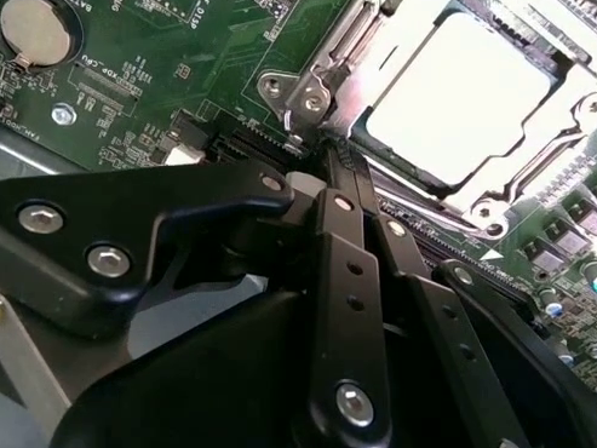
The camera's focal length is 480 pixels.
### Distance from camera to the surface at column 379, row 30: does it exceed 8 centimeters? Answer in JSON.
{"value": true}

### What's farther from the viewpoint: the surface at column 224, row 158 or the surface at column 58, row 247? Answer in JSON.
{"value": "surface at column 224, row 158"}

### Pick the nearer of the surface at column 227, row 336 and the surface at column 227, row 218. Answer in JSON.
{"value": "surface at column 227, row 336"}

### what depth is the surface at column 92, row 47 at
Use cm. Answer in JSON.
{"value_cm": 14.5}

### Estimate the distance from the camera to the surface at column 64, row 121. Use cm. Answer in JSON.
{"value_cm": 15.8}

### How much is the distance from the surface at column 227, row 218 to the surface at column 58, row 247 (cm)? Answer in JSON.
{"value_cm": 3.7}

### Between the surface at column 64, row 121 and the surface at column 379, row 30, how far is it (cm)? Answer in JSON.
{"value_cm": 10.6}

### I'd like to know the distance between the surface at column 92, row 47 and the surface at column 224, row 158. Use cm. Answer in JSON.
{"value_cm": 5.2}

